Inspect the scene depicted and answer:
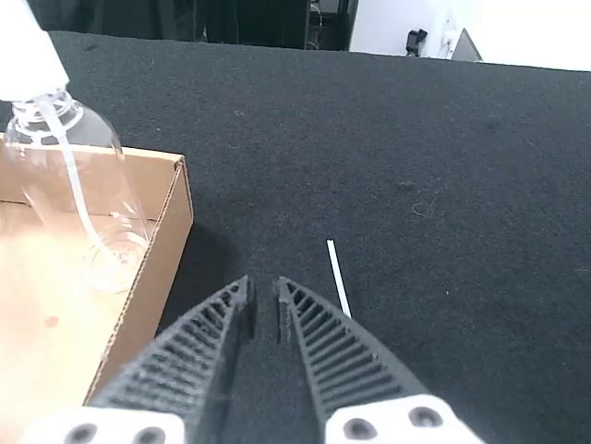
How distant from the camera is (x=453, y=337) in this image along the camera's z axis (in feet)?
0.777

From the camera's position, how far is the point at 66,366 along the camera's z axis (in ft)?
0.692

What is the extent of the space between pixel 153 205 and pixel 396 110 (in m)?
0.228

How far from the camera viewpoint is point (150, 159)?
0.230 metres

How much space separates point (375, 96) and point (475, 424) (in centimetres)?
27.7

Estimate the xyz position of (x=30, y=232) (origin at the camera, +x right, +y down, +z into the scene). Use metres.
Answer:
(-0.161, 0.009, 0.262)

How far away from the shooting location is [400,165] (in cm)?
32.7

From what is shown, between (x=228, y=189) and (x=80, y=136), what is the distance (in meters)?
0.145

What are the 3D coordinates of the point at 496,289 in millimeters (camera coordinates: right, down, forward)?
(126, 44, 256)

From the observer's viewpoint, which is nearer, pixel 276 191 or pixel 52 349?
pixel 52 349

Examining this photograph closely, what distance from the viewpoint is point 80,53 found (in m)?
0.410

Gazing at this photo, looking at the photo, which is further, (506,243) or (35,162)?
(506,243)

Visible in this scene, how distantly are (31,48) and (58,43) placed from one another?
34.3 cm

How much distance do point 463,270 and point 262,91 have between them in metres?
0.232

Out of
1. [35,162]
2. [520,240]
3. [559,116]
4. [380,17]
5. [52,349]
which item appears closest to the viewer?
[35,162]

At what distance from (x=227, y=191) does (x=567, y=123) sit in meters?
0.295

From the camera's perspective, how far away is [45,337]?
8.63 inches

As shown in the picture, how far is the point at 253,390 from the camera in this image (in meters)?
0.212

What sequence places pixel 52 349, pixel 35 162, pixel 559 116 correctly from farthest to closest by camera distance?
pixel 559 116, pixel 52 349, pixel 35 162

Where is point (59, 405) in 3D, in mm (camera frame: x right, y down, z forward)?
(-110, 90, 201)

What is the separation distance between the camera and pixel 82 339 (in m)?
0.219

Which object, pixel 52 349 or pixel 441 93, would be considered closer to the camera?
pixel 52 349

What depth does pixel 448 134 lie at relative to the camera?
1.153 ft
